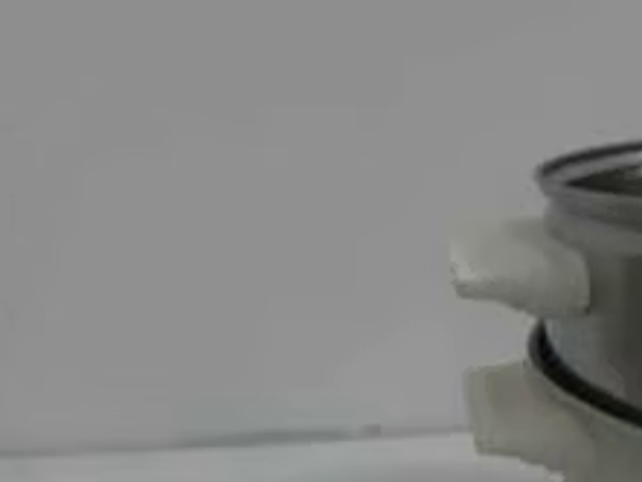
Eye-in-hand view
Q: What's the distance from my viewpoint to the surface at (251, 50)?
A: Around 0.677 meters.
Q: Give me the range from the camera to the surface at (474, 419).
A: Around 0.381 meters.
Q: Distance of the surface at (533, 201) relative to the surface at (387, 169)?
A: Around 0.104 meters.
Q: Estimate the distance from the camera to the surface at (321, 405).
A: Around 0.719 meters.
Q: Estimate depth: the surface at (10, 149).
A: Around 0.693 meters.
Q: If I'm looking through this camera, how far away is the surface at (387, 169)?
A: Around 0.688 meters.
Q: Does the surface at (533, 201) or the surface at (501, 227) sit farther from the camera?
A: The surface at (533, 201).
Q: Can you estimate how far the surface at (251, 50) is from the surface at (10, 149)?
A: Around 0.188 meters.
